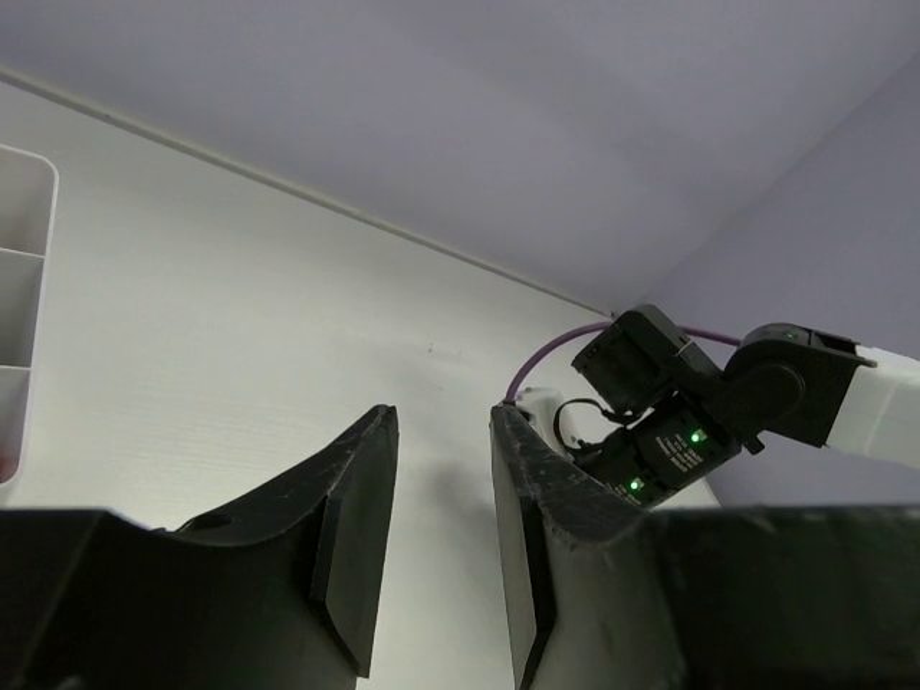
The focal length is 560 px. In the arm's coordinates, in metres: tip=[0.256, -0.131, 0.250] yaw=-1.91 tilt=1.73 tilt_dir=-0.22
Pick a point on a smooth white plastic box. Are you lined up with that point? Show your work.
Smooth white plastic box: pixel (26, 176)
Where the gripper would land if lowered straight down: below the image
Error right in the image ~ -0.171 m
Error up in the image ~ 0.160 m
Image right, in the arm's axes = (cos(yaw), sin(yaw)) = (cos(-1.91), sin(-1.91)) = (-0.333, -0.943)
Image up, in the arm's axes = (-sin(yaw), cos(yaw)) = (0.943, -0.333)
Move = error right * image right + error up * image up = -0.171 * (-0.333, -0.943) + 0.160 * (0.943, -0.333) = (0.208, 0.108) m
Target = tip + move = (0.256, -0.131) + (0.208, 0.108) = (0.464, -0.023) m
Distance to move = sqrt(0.208**2 + 0.108**2) = 0.234 m
Lined up (within 0.02 m)? 0.234 >= 0.02, so no
